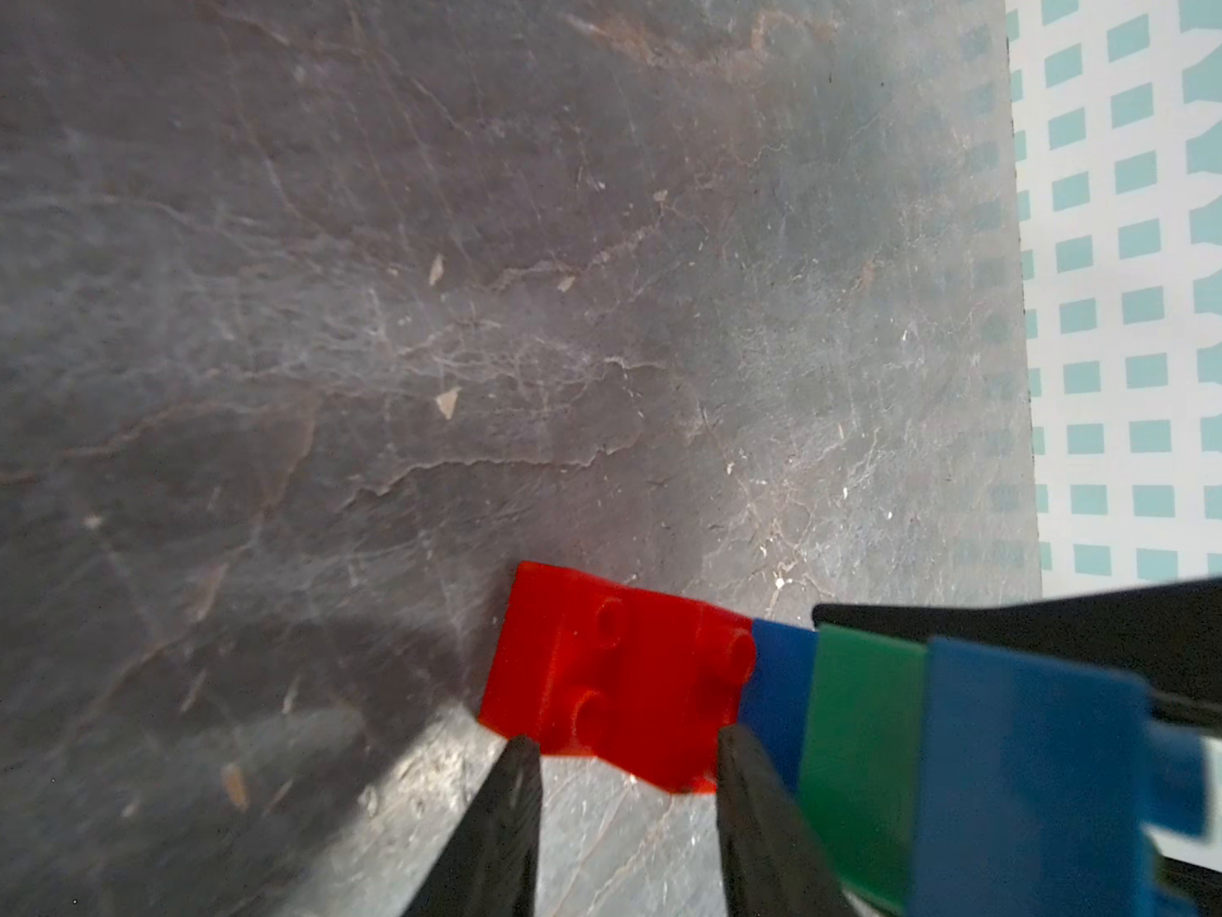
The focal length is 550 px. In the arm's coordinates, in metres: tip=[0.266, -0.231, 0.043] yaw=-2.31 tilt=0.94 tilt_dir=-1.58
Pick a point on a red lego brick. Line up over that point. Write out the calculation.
Red lego brick: at (619, 673)
Going straight down, the gripper lands at: (575, 745)
Error right in the image ≈ 0.010 m
Error up in the image ≈ 0.011 m
Image right, in the arm's axes = (cos(yaw), sin(yaw)) = (cos(-2.31), sin(-2.31)) = (-0.674, -0.739)
Image up, in the arm's axes = (-sin(yaw), cos(yaw)) = (0.739, -0.674)
Move = error right × image right + error up × image up = 0.010 × (-0.674, -0.739) + 0.011 × (0.739, -0.674) = (0.001, -0.015) m
Goal = tip + move = (0.266, -0.231) + (0.001, -0.015) = (0.267, -0.246) m
Distance to move = √(0.001² + (-0.015)²) = 0.015 m
Lined up before the move (within 0.02 m)? 0.015 < 0.02, so yes
